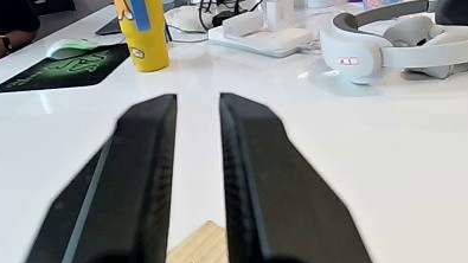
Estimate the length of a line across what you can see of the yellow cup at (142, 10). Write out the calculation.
Physical size ≈ 7.7 cm
Edge pixels: (118, 16), (161, 7)
Size in the image = sqrt((161 - 118)^2 + (16 - 7)^2) = 44 px
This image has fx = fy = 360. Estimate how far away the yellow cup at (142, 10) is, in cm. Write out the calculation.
Distance = focal length * physical size / size in the image = 360 * 7.7 / 44 = 63.0 cm
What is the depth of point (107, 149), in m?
0.074
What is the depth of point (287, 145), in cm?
7.2
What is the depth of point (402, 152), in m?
0.323
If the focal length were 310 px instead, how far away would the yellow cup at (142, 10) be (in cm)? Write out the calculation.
Distance = focal length * physical size / size in the image = 310 * 7.7 / 44 = 54.2 cm
